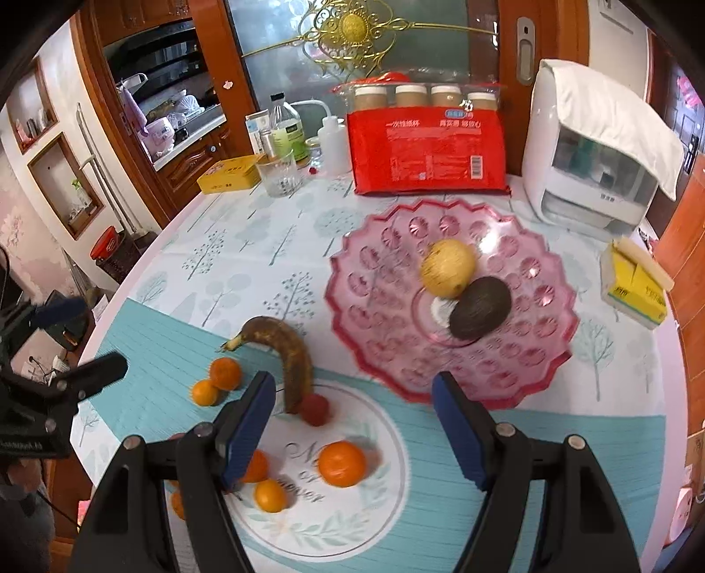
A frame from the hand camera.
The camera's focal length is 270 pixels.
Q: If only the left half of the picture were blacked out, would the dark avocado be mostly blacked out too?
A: no
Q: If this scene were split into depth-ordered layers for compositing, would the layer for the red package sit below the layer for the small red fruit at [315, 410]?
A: yes
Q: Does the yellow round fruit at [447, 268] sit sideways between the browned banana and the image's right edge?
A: yes
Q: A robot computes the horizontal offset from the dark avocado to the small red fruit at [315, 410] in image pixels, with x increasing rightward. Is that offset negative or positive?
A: negative
